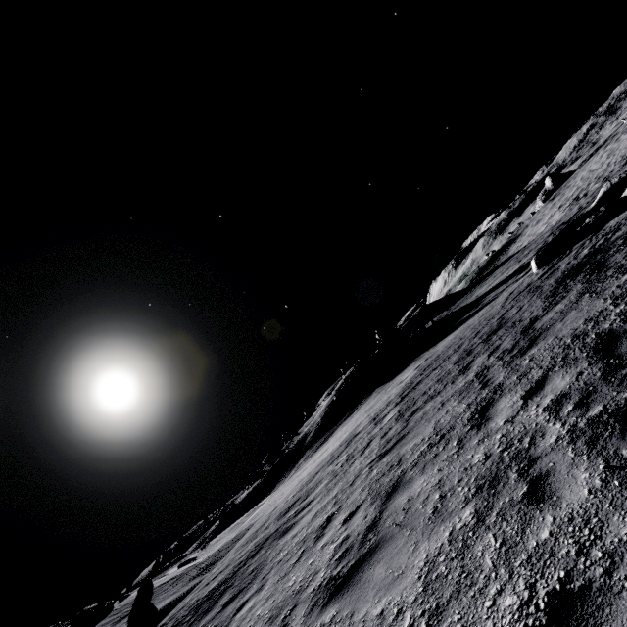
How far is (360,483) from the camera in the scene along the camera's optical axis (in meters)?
7.62

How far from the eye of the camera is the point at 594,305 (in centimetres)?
615

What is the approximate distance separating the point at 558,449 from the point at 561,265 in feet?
37.6

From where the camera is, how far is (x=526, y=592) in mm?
2330

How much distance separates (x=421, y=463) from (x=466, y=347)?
7.54 metres

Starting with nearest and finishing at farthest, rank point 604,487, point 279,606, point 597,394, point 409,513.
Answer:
point 604,487
point 597,394
point 409,513
point 279,606

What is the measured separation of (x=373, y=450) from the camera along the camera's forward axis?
9430 millimetres

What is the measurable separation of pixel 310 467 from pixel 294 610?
13.2 meters

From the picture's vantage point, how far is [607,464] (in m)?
2.75

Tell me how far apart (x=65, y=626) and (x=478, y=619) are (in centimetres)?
2309

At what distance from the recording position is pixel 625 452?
8.96 feet

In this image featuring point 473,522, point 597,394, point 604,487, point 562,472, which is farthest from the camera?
point 597,394

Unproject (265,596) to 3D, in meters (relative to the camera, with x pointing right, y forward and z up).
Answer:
(-0.92, 6.10, -5.50)

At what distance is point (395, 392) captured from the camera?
16.0 metres

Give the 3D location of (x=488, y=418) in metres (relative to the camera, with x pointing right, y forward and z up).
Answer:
(2.97, 5.33, -1.79)

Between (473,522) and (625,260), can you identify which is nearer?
(473,522)

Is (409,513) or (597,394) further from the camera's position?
(409,513)

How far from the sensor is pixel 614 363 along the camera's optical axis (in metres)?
3.96

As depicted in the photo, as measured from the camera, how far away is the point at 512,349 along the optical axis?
25.0 ft

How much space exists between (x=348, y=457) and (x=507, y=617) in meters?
9.89

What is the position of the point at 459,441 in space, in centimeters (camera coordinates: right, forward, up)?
(253, 541, -220)

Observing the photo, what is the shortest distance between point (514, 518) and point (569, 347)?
12.0 ft

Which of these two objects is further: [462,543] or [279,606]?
[279,606]
